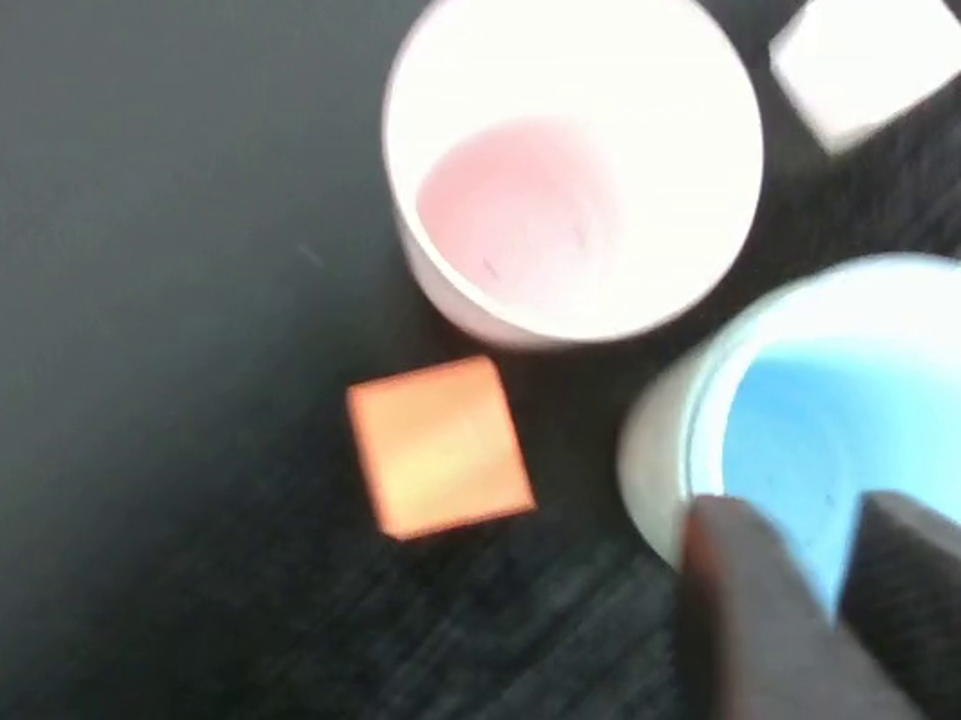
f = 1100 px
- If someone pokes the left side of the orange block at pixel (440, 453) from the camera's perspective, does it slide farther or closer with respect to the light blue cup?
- Closer
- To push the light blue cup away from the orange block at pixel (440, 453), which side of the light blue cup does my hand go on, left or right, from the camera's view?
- Left
